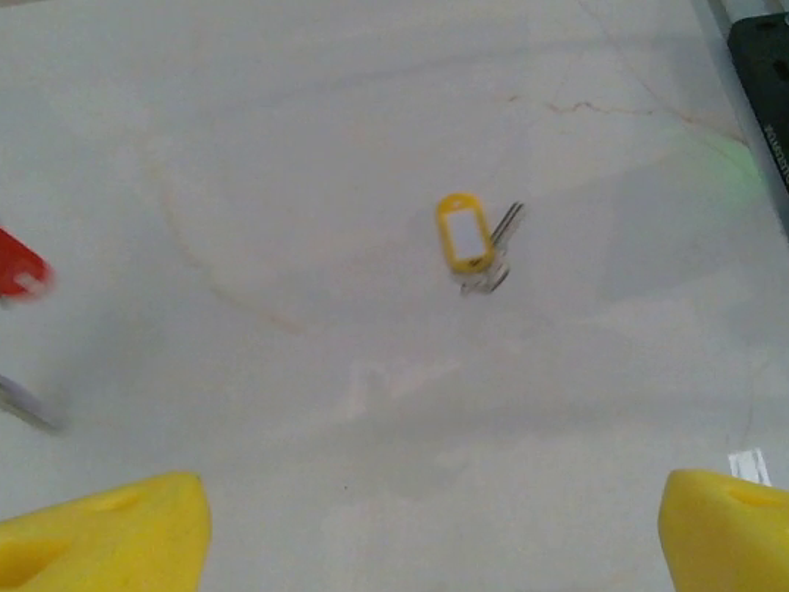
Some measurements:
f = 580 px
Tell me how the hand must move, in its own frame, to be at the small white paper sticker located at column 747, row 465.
The gripper should go 11.6 cm to the right, 7.8 cm down and 9.2 cm forward.
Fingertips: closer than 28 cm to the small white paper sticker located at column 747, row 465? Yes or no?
Yes.
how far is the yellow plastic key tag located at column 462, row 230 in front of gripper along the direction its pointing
19.1 cm along the approach axis.
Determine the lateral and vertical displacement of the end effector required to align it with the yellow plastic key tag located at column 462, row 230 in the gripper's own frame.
Aligning the claw with the yellow plastic key tag located at column 462, row 230 in gripper coordinates takes 1.5 cm to the right and 2.4 cm down.
